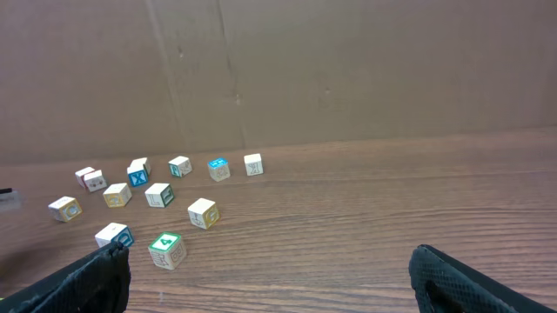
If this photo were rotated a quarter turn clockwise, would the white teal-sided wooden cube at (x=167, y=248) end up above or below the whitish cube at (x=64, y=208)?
below
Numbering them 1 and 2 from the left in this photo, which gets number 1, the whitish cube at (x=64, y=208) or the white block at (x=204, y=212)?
the whitish cube
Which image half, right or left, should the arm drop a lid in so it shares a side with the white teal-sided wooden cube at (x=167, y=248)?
left
